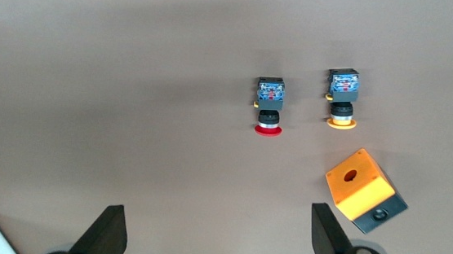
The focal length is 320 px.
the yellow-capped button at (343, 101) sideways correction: Right: 15 cm
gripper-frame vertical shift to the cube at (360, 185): Down: 9 cm
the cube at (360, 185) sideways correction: Right: 17 cm
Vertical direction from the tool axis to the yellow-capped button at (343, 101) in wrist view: Up
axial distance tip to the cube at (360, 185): 24 cm
